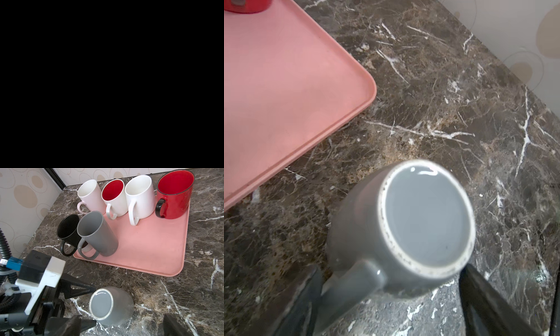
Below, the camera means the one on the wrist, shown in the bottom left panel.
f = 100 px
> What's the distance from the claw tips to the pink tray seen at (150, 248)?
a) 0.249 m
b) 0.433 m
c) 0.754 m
a
